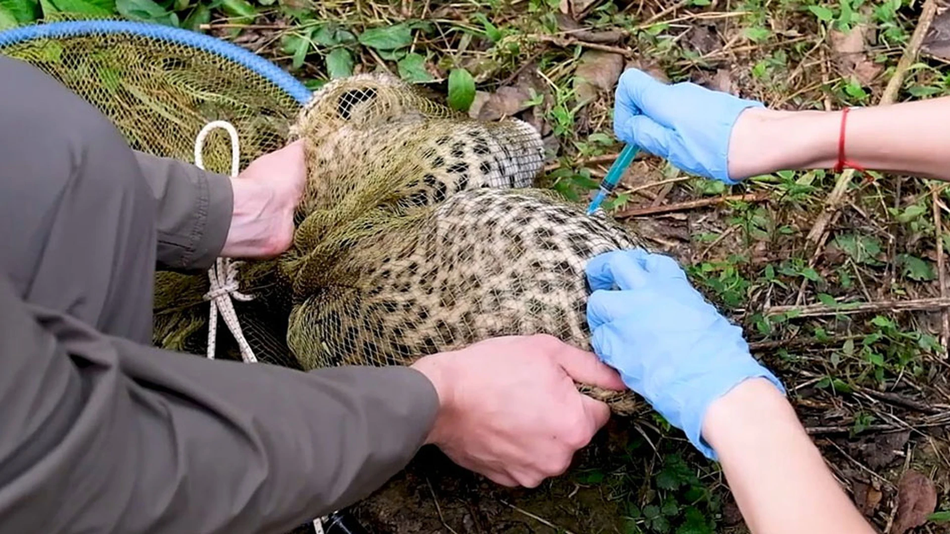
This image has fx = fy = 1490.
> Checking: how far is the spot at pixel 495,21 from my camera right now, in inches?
67.4 in
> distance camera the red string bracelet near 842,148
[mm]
1254 mm
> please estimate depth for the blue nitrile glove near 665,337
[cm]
115.1 cm
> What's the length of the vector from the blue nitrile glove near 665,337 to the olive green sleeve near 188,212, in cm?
41.2 cm
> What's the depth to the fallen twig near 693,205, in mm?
1580 mm
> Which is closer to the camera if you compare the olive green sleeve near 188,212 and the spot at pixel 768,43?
the olive green sleeve near 188,212
